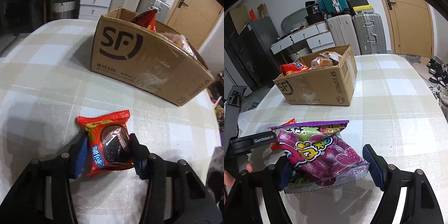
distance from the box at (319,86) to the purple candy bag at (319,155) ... 174 mm
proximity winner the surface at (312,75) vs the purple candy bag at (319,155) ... the purple candy bag at (319,155)
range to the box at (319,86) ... 232 mm
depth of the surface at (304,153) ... 86 mm
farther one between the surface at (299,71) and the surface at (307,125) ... the surface at (299,71)
